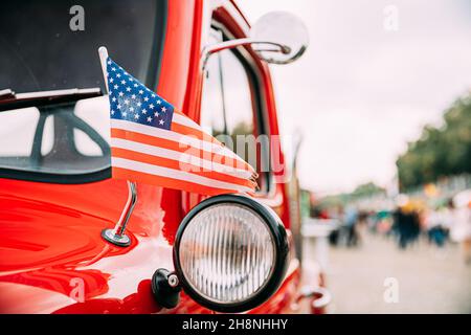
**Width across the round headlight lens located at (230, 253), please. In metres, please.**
0.181 m wide.

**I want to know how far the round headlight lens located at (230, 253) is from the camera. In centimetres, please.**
Approximately 137.0 cm.

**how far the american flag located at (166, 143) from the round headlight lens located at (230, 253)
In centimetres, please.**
It comes to 27.9 cm.

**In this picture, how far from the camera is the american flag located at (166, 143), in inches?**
Its depth is about 61.1 in.

